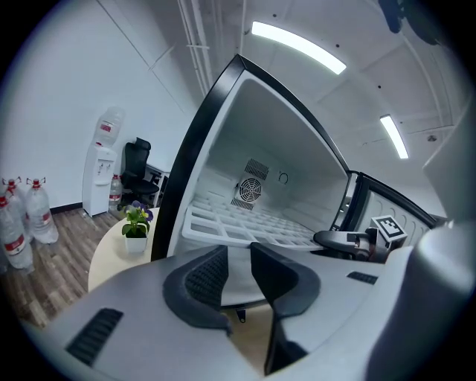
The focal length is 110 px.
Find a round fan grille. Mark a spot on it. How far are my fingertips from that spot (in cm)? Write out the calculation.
Where the fingertips would meet: at (246, 241), depth ≈ 11.0 cm
Round fan grille: at (250, 188), depth ≈ 37.8 cm
Ahead = object depth - fingertip depth = 37.8 - 11.0 = 26.8 cm
Right of the fingertips ≈ 3.2 cm
Down from the fingertips ≈ -5.8 cm
Straight-line distance = √(ahead² + right² + down²) = √(26.8² + 3.2² + (-5.8)²) = 27.6 cm
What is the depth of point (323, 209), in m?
0.297
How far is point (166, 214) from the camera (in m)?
0.115
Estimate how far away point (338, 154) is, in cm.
20.9
